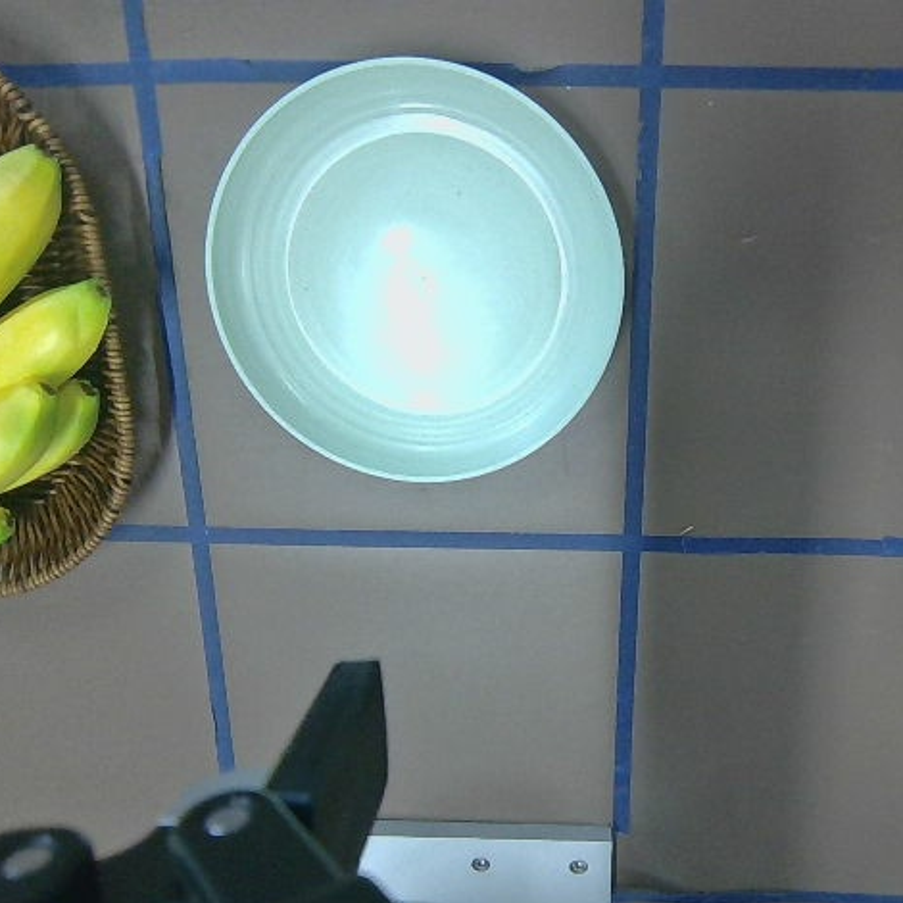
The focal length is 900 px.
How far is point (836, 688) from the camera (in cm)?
52.3
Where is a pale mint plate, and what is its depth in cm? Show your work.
Pixel: (415, 260)
Edges: (261, 116), (567, 422)
Size in pixels = √((567 − 261)² + (422 − 116)²) = 433 px
Actual size ≈ 19.6 cm
Distance = focal length × actual size / size in pixels = 900 × 19.6 / 433 = 40.7 cm
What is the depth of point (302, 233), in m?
0.435
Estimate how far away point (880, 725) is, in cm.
53.1
